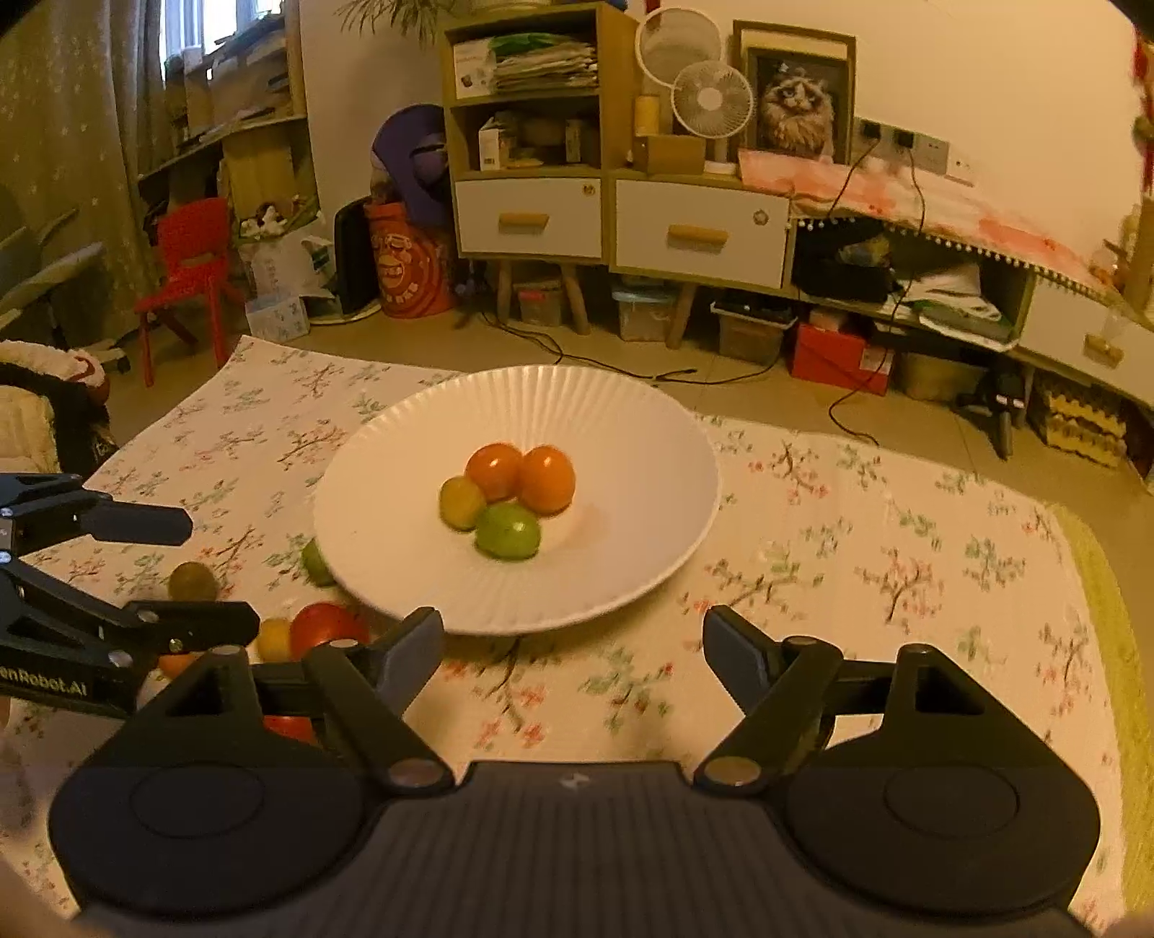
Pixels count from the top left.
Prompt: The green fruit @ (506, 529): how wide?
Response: approx. 0.032 meters

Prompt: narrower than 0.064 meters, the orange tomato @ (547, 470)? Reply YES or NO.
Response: YES

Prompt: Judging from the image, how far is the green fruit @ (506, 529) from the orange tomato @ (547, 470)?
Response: approx. 0.040 meters

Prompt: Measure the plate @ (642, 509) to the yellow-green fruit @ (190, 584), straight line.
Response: approx. 0.255 meters

